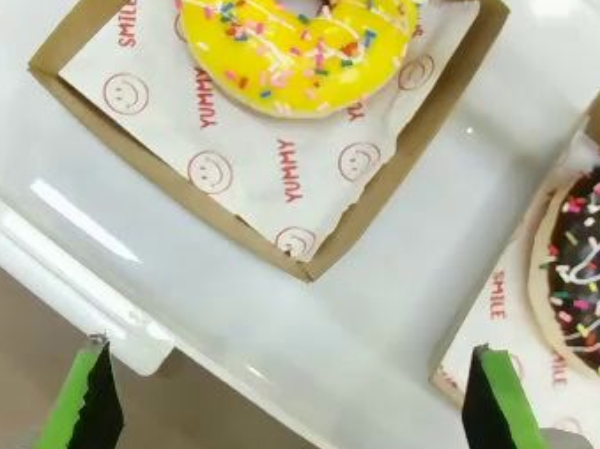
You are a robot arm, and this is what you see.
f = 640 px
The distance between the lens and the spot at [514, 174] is 26.6cm.
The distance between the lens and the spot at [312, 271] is 22.7cm.
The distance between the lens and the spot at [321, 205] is 25.0cm.
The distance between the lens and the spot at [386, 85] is 25.7cm.
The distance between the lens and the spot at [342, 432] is 23.9cm.
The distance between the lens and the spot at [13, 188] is 23.0cm.
